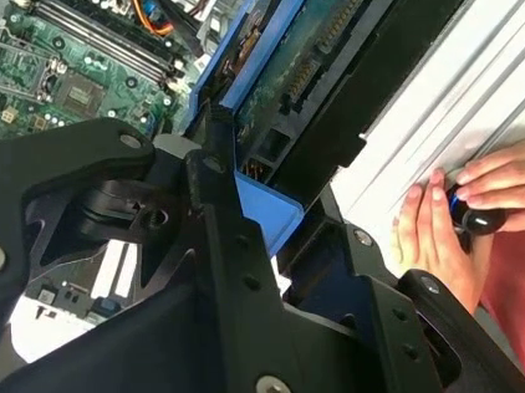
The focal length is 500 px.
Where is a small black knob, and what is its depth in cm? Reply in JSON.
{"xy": [480, 221], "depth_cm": 51.2}
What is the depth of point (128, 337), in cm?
7.4
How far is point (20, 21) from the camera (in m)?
0.451
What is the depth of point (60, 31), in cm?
45.6
